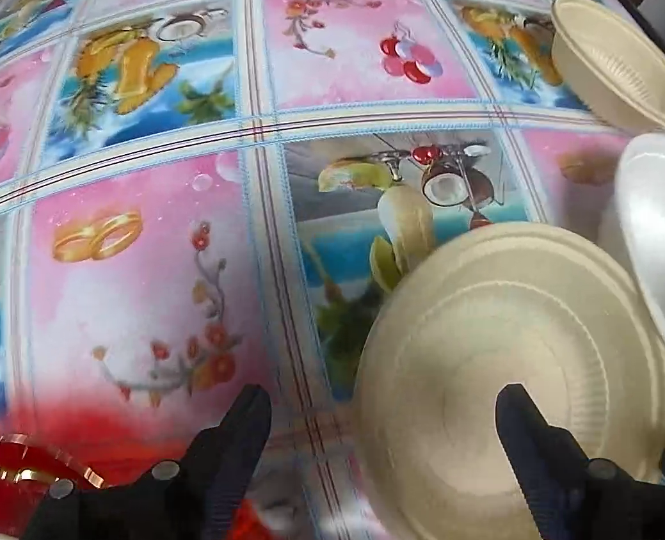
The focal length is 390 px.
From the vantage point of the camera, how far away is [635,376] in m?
0.14

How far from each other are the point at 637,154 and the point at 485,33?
0.511 feet

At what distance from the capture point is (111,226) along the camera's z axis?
0.572ft

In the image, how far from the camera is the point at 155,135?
7.55 inches

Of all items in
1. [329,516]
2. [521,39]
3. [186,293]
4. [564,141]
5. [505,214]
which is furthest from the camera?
[521,39]

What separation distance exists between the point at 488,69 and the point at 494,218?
0.12 meters

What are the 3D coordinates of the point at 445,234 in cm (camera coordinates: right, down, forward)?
(5.6, -1.8, 18.9)

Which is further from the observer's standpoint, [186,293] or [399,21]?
[399,21]

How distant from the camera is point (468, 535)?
0.13m

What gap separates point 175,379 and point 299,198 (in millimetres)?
101

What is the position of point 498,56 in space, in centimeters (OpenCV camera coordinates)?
(11.7, -16.1, 24.2)

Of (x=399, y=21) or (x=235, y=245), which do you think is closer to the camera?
(x=235, y=245)

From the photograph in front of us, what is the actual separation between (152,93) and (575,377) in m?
0.28

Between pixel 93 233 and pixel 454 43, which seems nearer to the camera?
pixel 93 233

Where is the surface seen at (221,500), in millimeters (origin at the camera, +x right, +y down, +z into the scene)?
(-27, 51, 76)

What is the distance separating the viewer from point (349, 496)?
147mm

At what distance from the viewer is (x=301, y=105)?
0.20 metres

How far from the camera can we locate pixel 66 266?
16.6cm

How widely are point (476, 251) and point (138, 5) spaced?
0.30 meters

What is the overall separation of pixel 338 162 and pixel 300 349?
9.4 cm

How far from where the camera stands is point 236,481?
8.4 centimetres

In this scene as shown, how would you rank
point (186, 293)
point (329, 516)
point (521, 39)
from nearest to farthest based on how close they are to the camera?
point (329, 516), point (186, 293), point (521, 39)

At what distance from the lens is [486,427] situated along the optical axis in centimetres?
15.5
